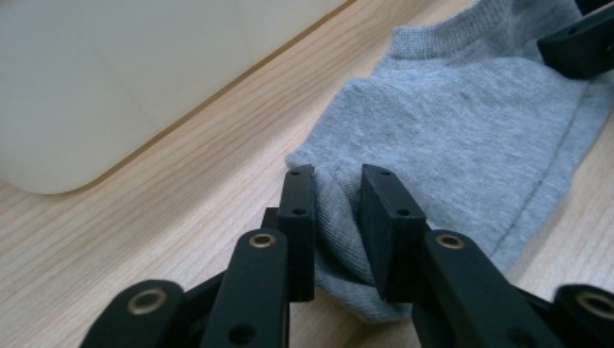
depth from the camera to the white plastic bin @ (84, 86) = 4.2 in.
